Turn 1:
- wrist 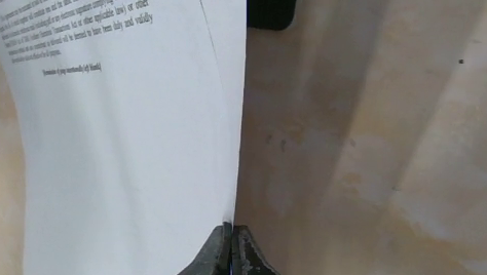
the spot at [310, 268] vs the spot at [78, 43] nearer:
The spot at [310, 268].
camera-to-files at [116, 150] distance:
0.21 m.
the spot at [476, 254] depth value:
0.13 m.
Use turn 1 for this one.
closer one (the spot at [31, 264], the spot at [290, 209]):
The spot at [290, 209].
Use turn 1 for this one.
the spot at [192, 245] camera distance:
0.19 m.
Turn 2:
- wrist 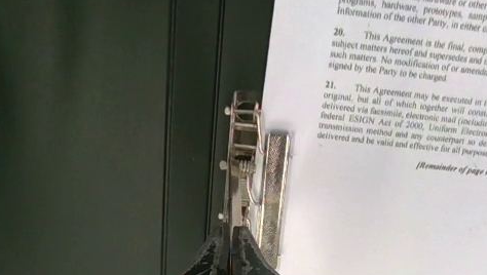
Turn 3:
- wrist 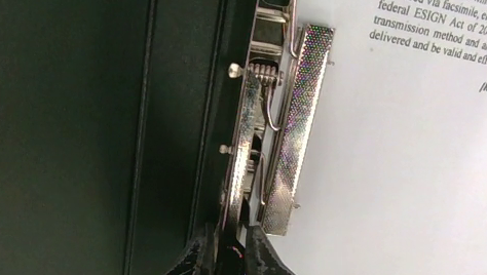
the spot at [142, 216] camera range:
0.14 m.
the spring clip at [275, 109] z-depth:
0.14 m.
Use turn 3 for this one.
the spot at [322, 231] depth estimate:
0.16 m.
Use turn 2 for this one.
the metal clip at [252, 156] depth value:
0.20 m.
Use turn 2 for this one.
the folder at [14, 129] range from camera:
0.20 m.
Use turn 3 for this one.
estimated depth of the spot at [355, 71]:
0.14 m.
